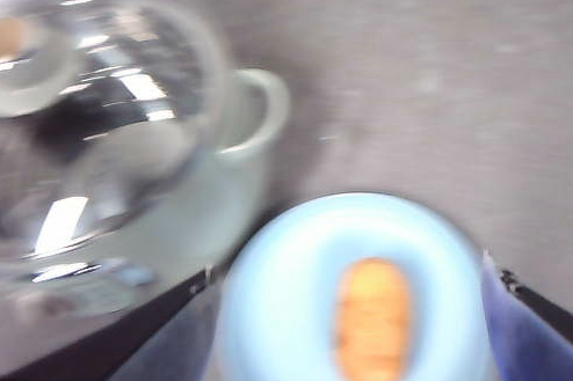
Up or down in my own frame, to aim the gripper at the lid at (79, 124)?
Down.

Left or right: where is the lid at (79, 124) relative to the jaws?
Left.

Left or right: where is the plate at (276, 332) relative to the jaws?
Left.

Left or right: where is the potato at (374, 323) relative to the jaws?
Right.

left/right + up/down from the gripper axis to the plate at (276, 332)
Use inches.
Left: 2.3 inches; down: 7.2 inches.

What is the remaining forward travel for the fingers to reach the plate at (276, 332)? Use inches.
8.5 inches.

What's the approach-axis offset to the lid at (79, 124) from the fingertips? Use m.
0.339 metres.

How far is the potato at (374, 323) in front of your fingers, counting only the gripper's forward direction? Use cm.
17.3 centimetres.

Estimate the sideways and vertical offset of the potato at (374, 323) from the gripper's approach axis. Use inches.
Right: 0.5 inches; down: 5.6 inches.

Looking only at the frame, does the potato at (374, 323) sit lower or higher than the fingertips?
Lower.

